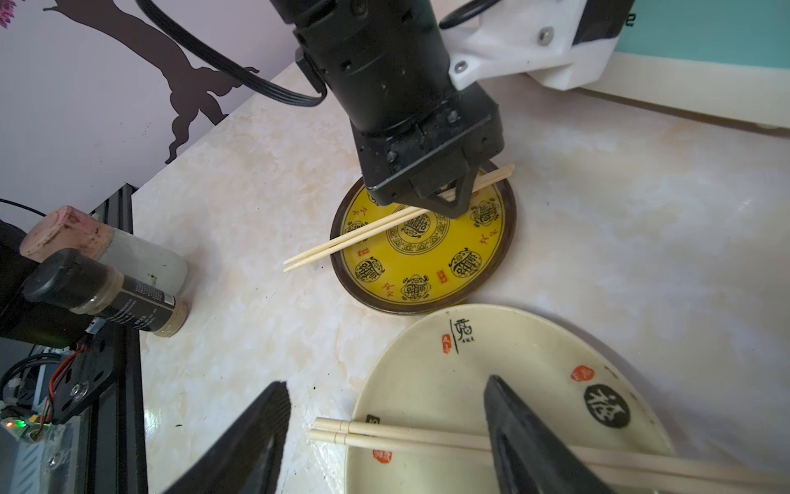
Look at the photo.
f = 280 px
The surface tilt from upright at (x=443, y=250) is 88 degrees.
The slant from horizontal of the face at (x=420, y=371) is 18 degrees.
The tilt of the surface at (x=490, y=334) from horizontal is 33 degrees.
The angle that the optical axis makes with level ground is 53 degrees.
